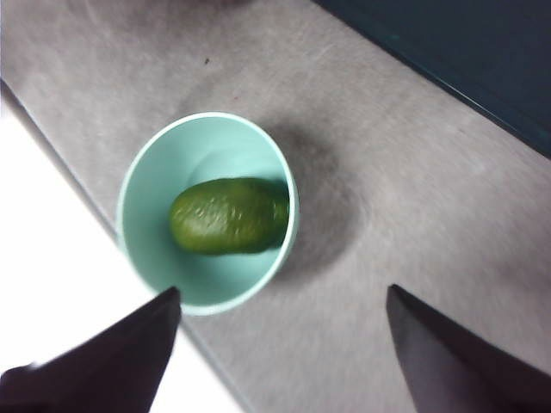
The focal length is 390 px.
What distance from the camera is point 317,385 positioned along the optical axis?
0.251 meters

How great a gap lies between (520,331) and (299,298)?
0.130m

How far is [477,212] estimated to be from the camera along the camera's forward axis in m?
0.232

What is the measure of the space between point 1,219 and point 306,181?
0.300 m

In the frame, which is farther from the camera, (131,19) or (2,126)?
(2,126)

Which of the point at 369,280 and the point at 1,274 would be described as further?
the point at 1,274

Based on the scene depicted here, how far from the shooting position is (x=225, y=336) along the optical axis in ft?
0.910

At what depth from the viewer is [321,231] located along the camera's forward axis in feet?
0.861

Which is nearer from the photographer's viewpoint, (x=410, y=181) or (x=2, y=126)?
(x=410, y=181)

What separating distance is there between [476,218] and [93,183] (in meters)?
0.297

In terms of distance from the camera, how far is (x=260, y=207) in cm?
23.1

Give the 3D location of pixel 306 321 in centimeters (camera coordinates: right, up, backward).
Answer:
(1.6, -7.7, -25.9)

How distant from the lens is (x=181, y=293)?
0.240 metres

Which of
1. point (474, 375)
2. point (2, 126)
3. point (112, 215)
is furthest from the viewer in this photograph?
point (2, 126)

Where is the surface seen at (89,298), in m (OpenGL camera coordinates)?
(-0.158, -0.076, -0.320)

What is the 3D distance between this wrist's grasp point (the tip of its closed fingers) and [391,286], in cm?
3.5

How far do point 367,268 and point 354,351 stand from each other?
0.053 meters

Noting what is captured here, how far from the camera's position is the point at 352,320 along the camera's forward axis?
249mm

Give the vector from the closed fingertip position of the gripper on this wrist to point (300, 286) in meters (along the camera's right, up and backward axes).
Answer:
(0.012, -0.025, -0.140)

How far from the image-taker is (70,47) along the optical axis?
0.365 metres

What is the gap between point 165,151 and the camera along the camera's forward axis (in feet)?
0.844

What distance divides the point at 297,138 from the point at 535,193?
0.492 feet

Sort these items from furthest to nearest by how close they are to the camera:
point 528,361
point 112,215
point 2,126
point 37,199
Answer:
1. point 2,126
2. point 37,199
3. point 112,215
4. point 528,361

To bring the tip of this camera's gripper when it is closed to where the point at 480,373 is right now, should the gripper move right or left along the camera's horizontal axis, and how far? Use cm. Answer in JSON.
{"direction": "right", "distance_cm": 3.7}

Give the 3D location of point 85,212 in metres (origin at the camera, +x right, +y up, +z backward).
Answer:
(-0.169, -0.006, -0.335)

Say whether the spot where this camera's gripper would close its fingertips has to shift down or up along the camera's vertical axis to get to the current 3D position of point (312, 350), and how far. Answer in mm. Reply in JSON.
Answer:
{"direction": "down", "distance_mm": 66}

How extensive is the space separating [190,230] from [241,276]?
0.048 meters
